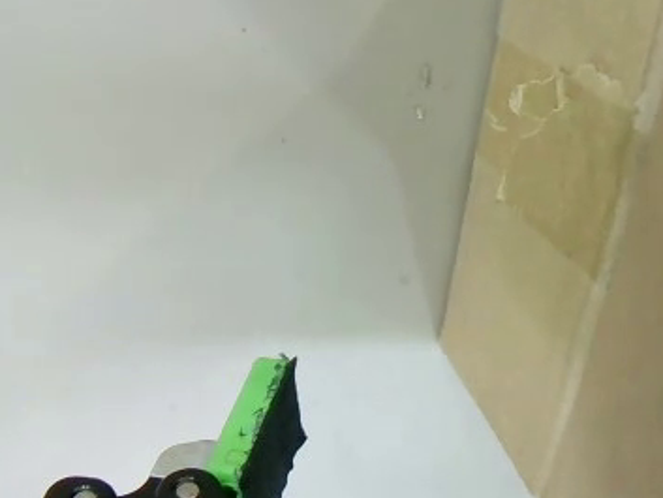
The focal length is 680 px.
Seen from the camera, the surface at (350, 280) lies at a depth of 294 mm.
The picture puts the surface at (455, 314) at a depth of 303 mm.
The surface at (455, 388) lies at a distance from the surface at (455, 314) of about 57 mm.
